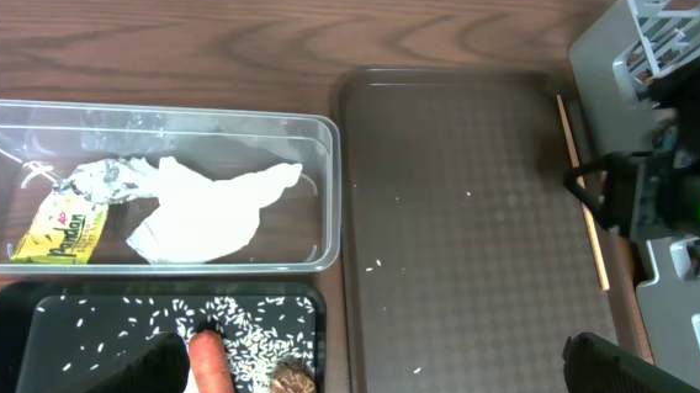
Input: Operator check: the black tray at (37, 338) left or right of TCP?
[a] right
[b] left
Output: [b]
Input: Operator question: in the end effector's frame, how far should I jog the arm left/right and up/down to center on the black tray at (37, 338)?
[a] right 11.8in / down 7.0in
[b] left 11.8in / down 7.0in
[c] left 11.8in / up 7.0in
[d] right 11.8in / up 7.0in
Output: [b]
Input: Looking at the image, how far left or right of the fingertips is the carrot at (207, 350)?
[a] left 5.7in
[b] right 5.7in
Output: [a]
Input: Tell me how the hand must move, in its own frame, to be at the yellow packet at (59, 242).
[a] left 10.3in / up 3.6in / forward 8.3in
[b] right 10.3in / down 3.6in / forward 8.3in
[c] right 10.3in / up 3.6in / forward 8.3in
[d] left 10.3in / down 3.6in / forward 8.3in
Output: [d]
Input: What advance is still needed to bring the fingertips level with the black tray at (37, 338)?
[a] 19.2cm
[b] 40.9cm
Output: [a]
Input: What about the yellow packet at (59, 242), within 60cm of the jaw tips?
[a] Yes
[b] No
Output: [a]
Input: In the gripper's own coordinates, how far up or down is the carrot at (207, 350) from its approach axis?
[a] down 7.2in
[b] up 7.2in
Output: [a]
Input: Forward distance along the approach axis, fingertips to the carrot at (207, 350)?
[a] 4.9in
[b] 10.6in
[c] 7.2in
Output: [c]
